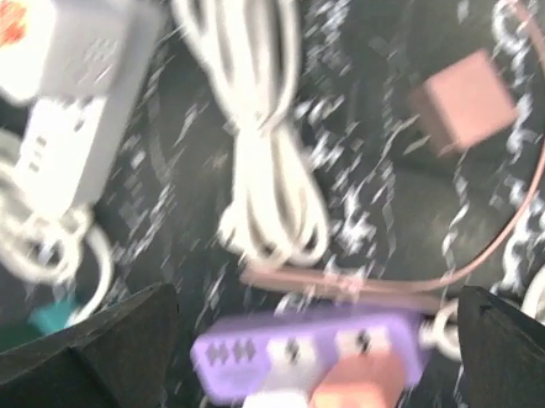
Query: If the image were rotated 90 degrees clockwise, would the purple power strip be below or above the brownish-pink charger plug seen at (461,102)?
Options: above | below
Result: above
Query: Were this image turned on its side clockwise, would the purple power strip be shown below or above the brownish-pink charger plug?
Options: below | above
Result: above
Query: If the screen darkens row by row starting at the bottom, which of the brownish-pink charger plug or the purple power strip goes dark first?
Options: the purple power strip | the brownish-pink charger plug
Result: the purple power strip
